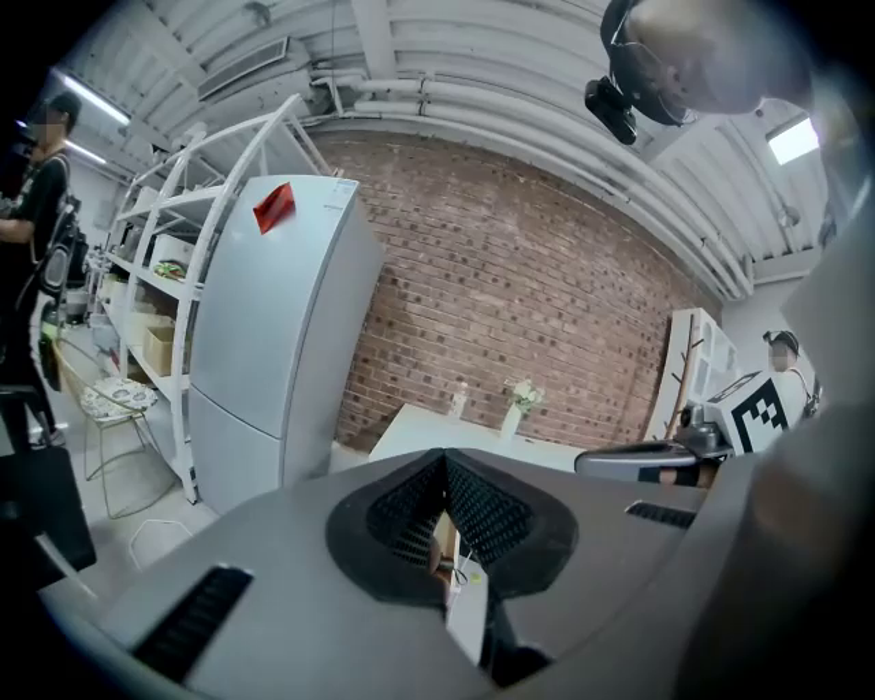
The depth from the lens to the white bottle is 101 cm.
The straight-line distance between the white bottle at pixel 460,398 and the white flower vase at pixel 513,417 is 29 cm.
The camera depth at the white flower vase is 98 cm.
